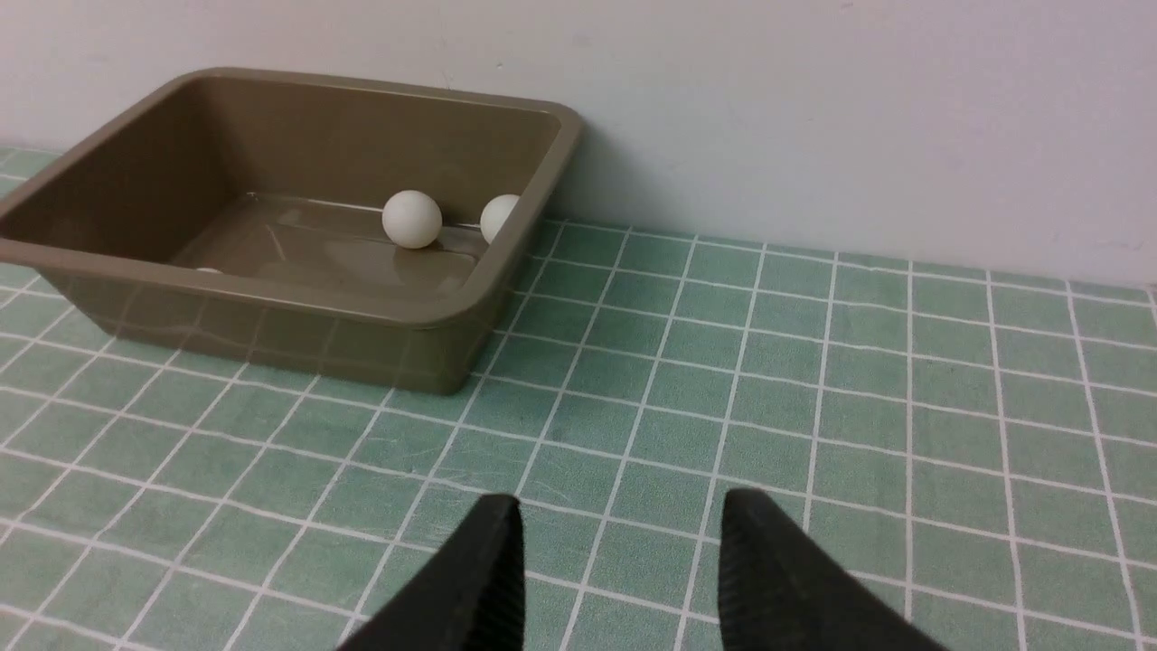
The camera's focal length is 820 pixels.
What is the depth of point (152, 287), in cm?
42.6
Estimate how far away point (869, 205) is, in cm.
54.8
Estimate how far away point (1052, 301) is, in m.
0.531
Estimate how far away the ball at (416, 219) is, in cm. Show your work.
Actual span ≈ 4.0 cm
Opposite edges: (381, 219), (441, 219)
Span in pixels = 441 - 381 = 60 px
Depth = focal length × actual span / span in pixels = 820 × 4.0 / 60 = 54.7 cm
